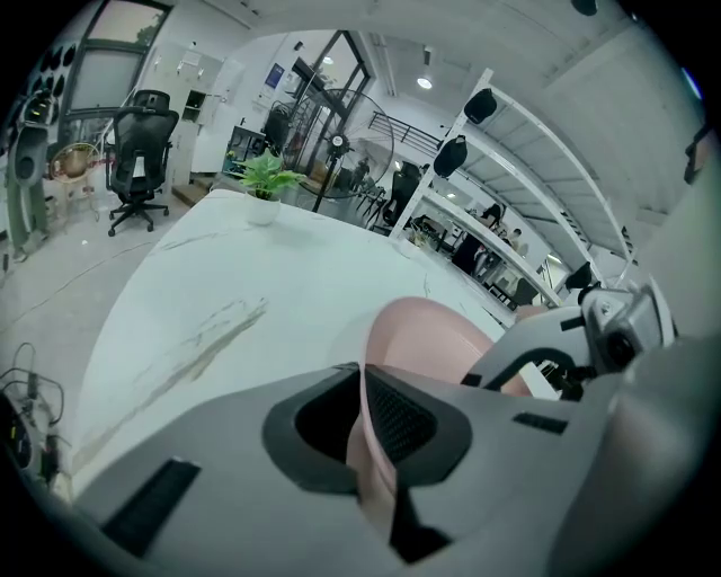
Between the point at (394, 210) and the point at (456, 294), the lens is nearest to the point at (456, 294).
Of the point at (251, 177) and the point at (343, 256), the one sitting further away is the point at (343, 256).
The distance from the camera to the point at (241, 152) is 216.7 cm.
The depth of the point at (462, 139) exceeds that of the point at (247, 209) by 46.2 cm.
